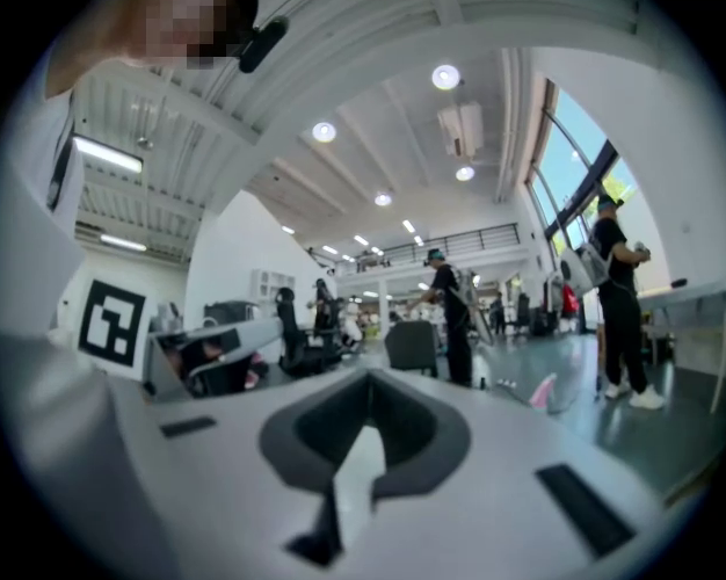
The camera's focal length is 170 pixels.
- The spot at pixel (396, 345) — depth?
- 1.31 meters
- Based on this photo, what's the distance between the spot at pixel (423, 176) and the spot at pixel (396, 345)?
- 6.50 meters
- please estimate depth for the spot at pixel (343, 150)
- 4.69 meters
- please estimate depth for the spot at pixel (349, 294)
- 7.67 meters
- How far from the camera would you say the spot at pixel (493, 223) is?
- 4.71 meters
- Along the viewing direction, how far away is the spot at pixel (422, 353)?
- 1.29 meters
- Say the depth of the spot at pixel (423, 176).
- 5.46 meters
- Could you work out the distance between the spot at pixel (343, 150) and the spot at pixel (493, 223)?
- 5.53 meters
